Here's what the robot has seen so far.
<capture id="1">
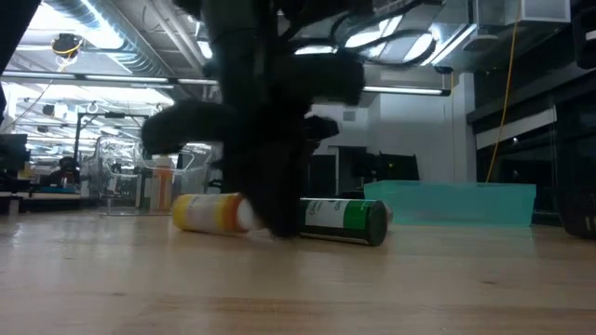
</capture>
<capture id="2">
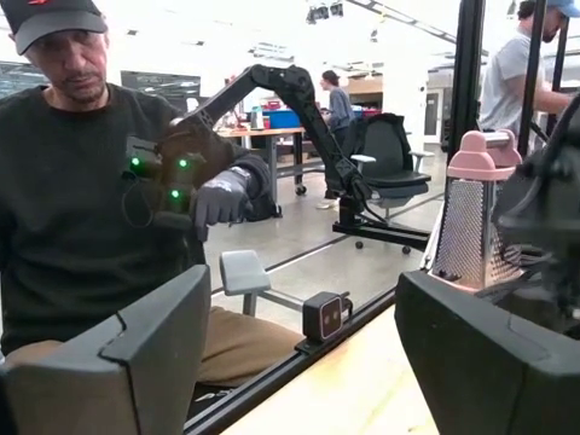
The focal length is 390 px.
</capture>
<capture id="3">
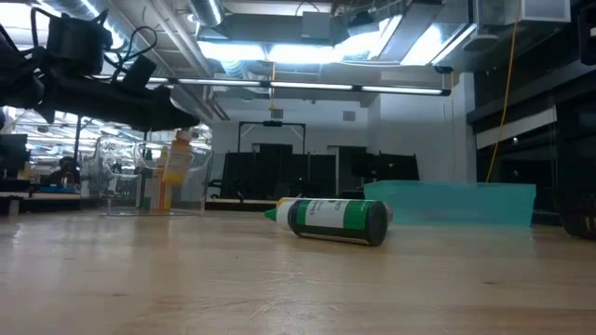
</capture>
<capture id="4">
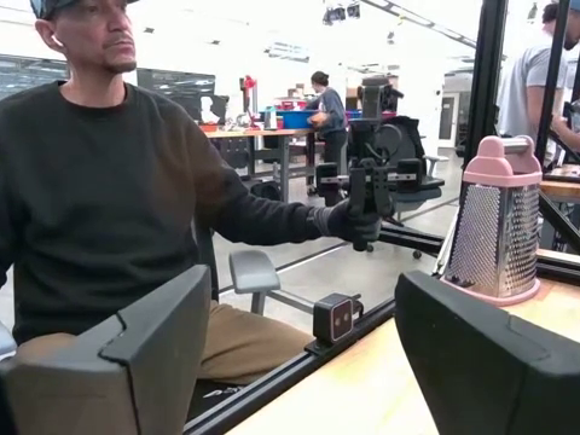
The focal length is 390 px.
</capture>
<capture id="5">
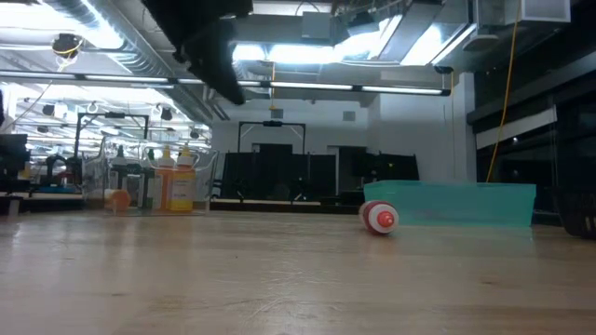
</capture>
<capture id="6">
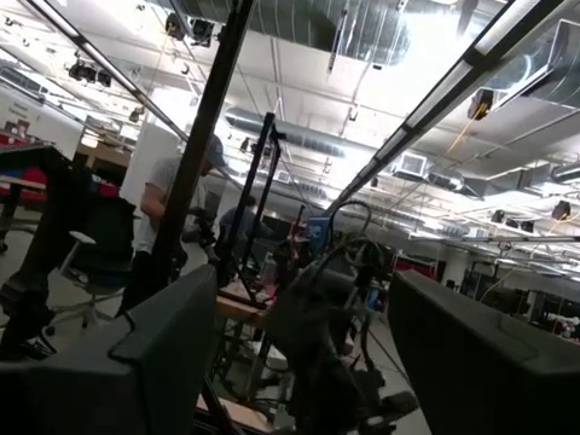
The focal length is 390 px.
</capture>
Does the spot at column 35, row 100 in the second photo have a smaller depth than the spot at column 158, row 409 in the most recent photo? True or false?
False.
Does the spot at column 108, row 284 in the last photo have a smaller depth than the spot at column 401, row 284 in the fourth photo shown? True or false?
False.
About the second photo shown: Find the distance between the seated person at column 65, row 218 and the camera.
About 0.6 meters.
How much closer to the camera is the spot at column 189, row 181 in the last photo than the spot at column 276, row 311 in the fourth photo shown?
1.7 meters.
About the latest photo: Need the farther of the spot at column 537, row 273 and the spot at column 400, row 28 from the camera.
The spot at column 537, row 273.
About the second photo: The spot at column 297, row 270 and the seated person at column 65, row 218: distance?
About 2.5 meters.
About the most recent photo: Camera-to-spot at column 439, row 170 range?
About 5.6 meters.
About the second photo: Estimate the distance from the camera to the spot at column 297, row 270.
About 3.1 meters.
